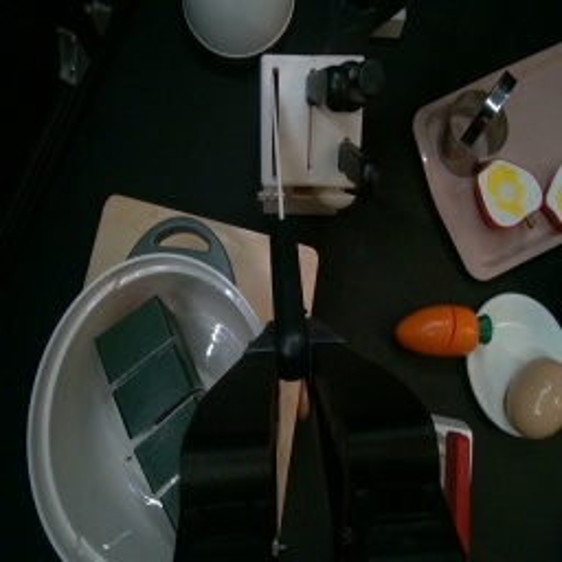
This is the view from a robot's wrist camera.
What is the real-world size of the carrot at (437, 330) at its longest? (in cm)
7.9
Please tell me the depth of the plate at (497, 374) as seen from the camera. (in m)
0.308
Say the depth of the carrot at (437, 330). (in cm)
29.2
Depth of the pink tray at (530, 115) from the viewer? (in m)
0.348
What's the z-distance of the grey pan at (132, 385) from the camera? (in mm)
170
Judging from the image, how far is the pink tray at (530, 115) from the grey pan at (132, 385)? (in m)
0.409
